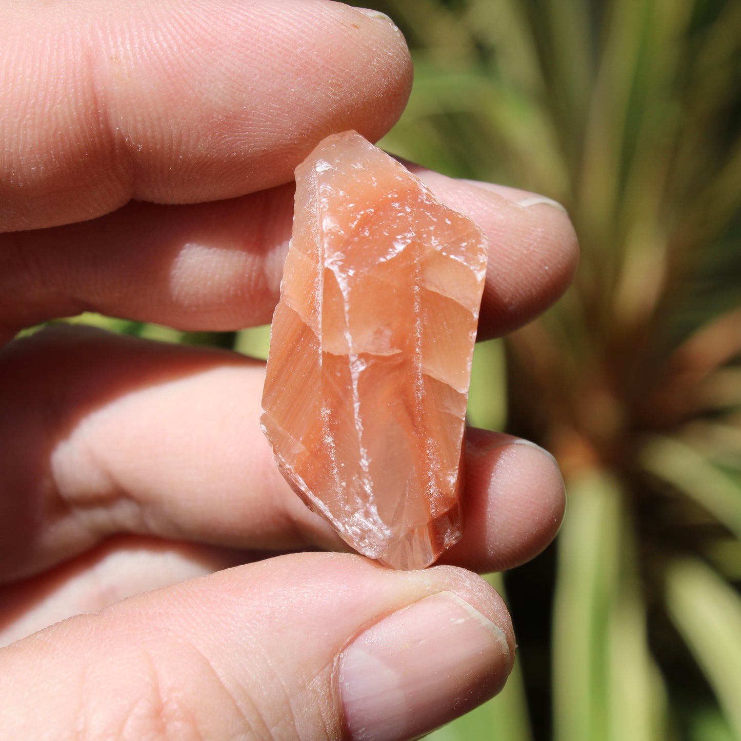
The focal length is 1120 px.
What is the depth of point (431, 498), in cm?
11.4
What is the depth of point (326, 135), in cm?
12.4
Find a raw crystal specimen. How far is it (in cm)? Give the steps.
Pixel: (374, 353)
Edges: (359, 134), (382, 561)
Size in the image = sqrt((382 - 359)**2 + (561 - 134)**2) = 428 px
Actual size ~ 4.4 cm
Distance = focal length * actual size / size in the image = 1120 * 4.4 / 428 = 11.5 cm
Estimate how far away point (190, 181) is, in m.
0.127
